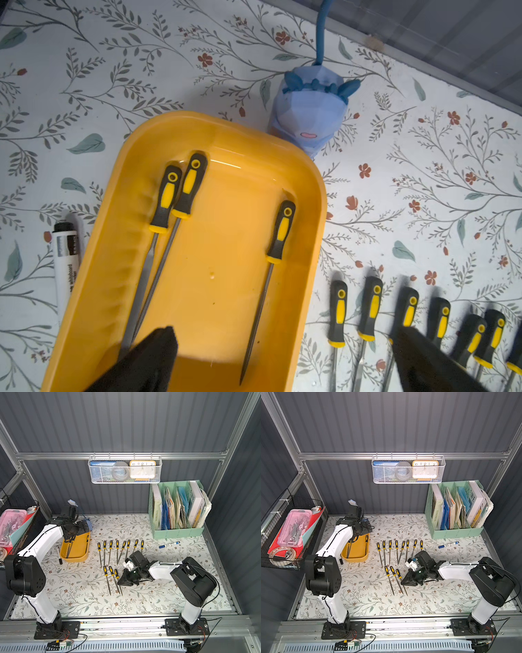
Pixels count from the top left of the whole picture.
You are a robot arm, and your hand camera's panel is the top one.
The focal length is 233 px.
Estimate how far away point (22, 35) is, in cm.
22.5
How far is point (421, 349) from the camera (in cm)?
7.6
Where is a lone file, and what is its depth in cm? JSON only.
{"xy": [281, 230], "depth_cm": 23.3}
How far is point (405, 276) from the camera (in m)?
0.268
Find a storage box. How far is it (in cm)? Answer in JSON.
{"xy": [215, 123], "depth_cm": 18.5}
